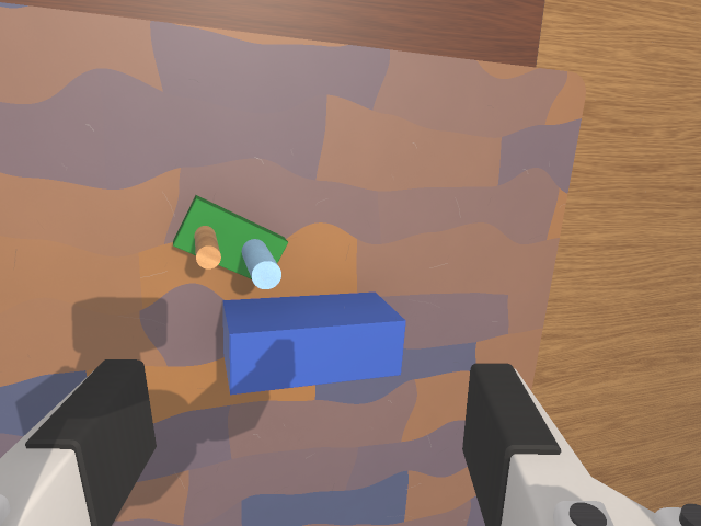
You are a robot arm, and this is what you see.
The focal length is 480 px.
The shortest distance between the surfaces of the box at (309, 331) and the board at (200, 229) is 1.4 centimeters.
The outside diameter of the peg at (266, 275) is 1.5 centimeters.
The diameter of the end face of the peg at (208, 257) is 1.2 centimeters.
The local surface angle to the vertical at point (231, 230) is 90 degrees.
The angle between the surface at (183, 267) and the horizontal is 0 degrees.
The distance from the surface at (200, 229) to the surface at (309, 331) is 8.5 centimeters.
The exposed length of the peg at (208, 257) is 4.8 centimeters.
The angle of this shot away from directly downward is 25 degrees.
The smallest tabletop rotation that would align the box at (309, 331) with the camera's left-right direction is 3 degrees.
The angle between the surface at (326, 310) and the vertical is 0 degrees.
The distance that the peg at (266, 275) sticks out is 4.9 centimeters.
